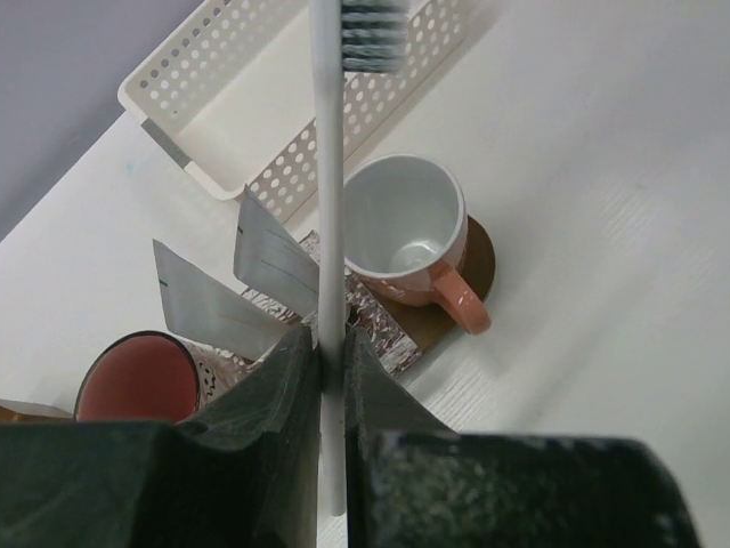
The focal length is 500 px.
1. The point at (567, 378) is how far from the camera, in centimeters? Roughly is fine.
About 35 centimeters from the camera.
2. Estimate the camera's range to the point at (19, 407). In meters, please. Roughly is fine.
About 0.41 meters.
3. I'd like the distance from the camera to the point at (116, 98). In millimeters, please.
About 600 millimeters.
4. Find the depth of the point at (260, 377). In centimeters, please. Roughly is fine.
The camera is 10 centimeters from the point at (260, 377).
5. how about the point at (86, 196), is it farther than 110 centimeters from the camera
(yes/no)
no
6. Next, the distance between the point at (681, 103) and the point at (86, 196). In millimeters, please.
It comes to 596 millimeters.
